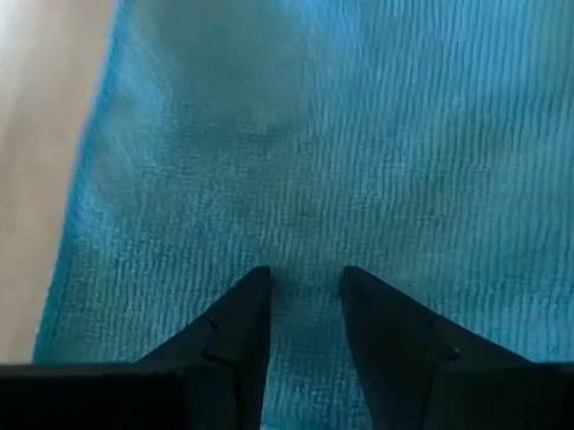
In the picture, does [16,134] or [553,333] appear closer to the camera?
[553,333]

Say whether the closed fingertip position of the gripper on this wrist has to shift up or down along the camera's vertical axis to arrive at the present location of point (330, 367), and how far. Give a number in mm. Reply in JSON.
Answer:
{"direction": "down", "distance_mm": 23}

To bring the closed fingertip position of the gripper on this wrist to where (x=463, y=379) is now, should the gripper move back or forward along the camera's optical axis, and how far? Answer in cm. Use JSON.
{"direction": "back", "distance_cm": 5.8}

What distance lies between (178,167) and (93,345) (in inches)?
2.48

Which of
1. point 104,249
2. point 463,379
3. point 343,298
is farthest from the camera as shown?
point 104,249

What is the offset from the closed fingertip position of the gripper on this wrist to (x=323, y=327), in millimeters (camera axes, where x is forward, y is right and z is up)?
(2, 3, -12)

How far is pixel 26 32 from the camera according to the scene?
13.6 cm

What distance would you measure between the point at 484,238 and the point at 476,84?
0.045 m

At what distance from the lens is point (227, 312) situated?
0.075 meters

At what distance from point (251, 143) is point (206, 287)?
1.82 inches

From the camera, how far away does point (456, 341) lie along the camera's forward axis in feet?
0.214

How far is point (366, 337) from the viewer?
0.086 metres

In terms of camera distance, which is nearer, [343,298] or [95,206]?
[343,298]

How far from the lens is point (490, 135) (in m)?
0.111

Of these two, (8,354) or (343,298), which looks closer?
(343,298)

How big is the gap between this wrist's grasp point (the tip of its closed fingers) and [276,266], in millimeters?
13

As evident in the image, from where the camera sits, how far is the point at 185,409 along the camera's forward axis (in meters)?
0.035

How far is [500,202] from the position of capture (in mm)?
109

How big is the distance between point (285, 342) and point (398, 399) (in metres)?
0.047

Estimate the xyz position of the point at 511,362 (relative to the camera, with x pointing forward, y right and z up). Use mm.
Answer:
(58, 34, -22)

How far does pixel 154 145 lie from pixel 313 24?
63mm

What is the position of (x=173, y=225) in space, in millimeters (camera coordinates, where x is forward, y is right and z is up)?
(121, -36, -3)

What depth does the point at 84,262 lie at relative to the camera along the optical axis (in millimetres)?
125

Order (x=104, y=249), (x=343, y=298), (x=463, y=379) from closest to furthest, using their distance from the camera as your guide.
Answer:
1. (x=463, y=379)
2. (x=343, y=298)
3. (x=104, y=249)

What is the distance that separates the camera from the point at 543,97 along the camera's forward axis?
0.363 ft

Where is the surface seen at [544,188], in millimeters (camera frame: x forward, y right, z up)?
(108, 71, 7)
